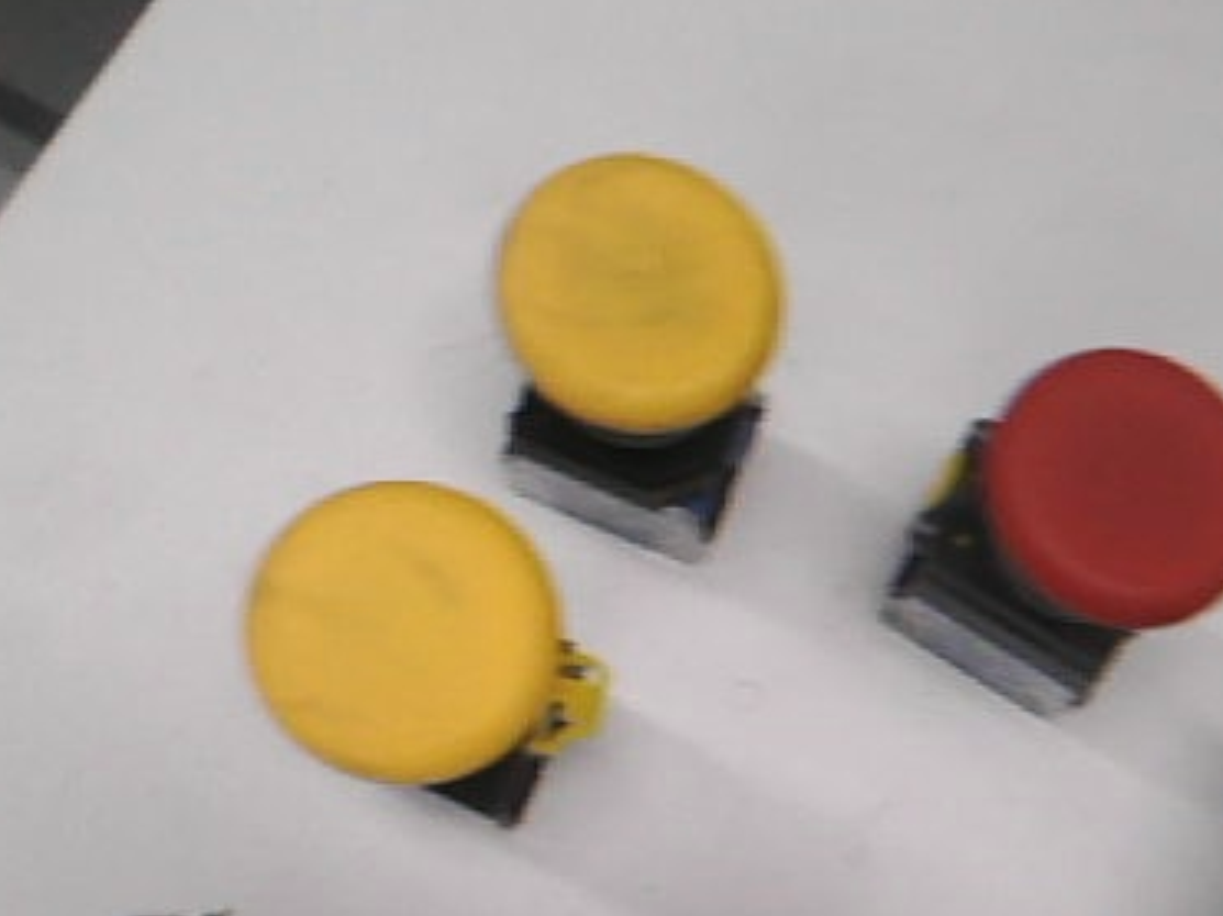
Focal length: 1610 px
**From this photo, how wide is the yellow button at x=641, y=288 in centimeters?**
3.7

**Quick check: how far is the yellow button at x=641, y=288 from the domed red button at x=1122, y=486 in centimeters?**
6.9

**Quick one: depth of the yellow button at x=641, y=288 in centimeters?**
21.3

